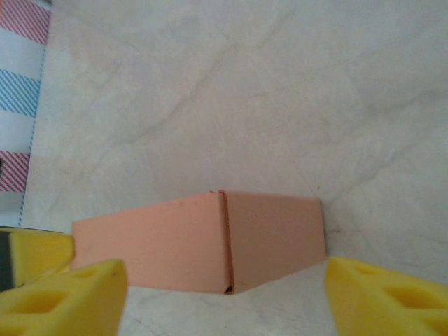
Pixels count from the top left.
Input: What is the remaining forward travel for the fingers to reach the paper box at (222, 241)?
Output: approx. 1.6 cm
